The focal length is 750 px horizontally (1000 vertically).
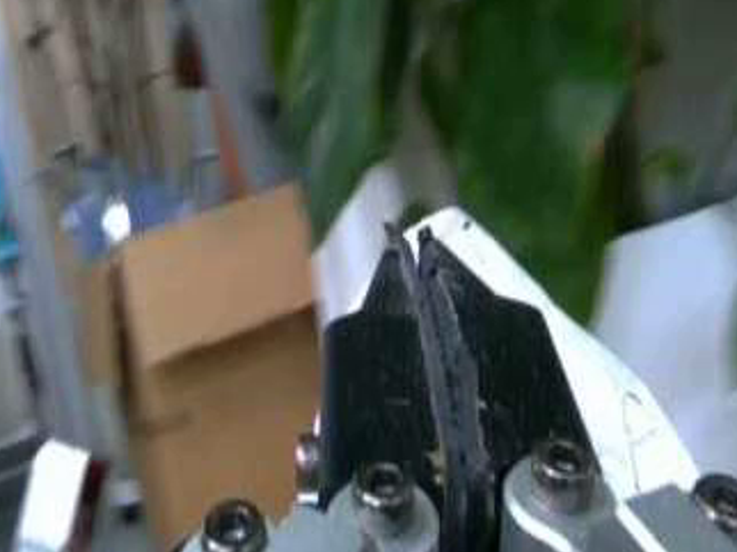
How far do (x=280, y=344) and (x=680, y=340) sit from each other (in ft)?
2.406

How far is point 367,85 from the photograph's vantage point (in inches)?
27.70

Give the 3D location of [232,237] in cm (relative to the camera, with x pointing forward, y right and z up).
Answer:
(125.9, -23.2, 5.0)

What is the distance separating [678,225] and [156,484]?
92.5cm

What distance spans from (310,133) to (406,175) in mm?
312

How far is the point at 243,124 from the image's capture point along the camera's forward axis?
60.27 inches

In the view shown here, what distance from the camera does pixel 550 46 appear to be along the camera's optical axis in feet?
2.121

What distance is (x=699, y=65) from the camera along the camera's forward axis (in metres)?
1.132

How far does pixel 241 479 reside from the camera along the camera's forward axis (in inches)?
50.45

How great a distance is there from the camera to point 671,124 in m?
1.135

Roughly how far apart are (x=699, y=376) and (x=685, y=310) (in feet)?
0.180

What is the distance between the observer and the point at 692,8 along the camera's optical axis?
111.6cm

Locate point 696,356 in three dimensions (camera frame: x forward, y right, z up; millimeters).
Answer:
(747, 329, -60)

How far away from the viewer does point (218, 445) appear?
49.85 inches

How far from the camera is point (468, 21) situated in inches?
28.35

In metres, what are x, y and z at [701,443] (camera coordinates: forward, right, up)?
(0.750, 0.335, -0.126)
